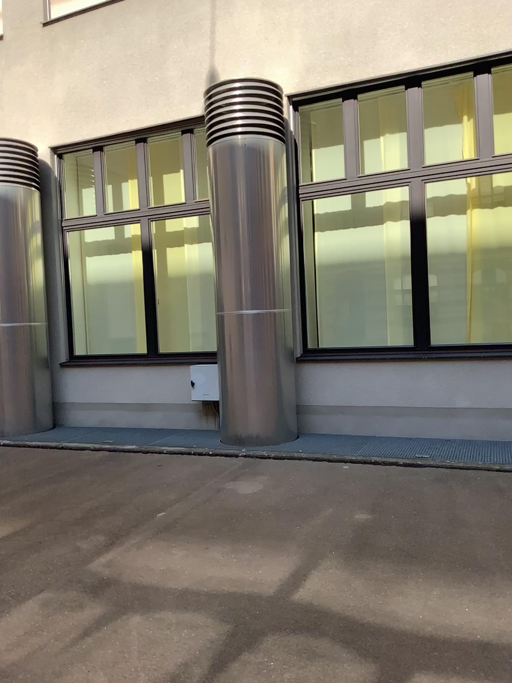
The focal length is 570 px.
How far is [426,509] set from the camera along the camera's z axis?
3662 millimetres

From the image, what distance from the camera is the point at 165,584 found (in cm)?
287

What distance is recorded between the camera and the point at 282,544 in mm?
3273

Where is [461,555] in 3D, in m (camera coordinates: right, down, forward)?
(1.09, 1.15, 3.02)

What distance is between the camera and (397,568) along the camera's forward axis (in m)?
2.91

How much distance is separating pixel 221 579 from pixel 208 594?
167 millimetres

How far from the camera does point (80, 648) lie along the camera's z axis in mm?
2354

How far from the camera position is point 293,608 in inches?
101

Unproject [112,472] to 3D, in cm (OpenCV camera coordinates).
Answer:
(-125, 115, 490)

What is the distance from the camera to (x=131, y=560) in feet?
10.4

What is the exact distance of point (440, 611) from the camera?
2504mm

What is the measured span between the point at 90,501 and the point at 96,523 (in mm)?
451

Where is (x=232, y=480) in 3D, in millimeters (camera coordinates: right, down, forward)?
(-200, 1120, 4520)

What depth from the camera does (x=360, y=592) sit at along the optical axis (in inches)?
106
